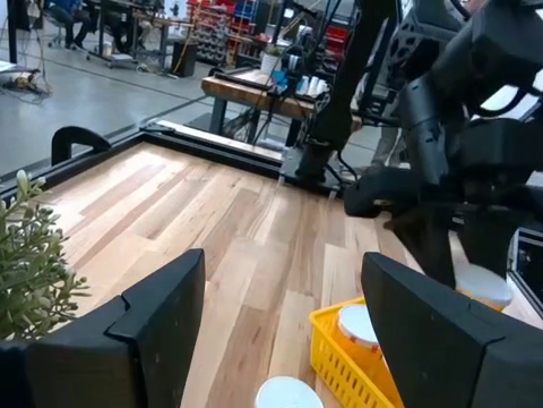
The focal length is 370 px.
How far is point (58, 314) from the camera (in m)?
0.18
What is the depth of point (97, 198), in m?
0.53
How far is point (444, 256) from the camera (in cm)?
28.4
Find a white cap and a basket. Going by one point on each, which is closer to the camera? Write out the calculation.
White cap: pixel (284, 391), depth ≈ 23.9 cm
Basket: pixel (362, 391), depth ≈ 28.5 cm
Comparison: 23.9 < 28.5
Closer: white cap
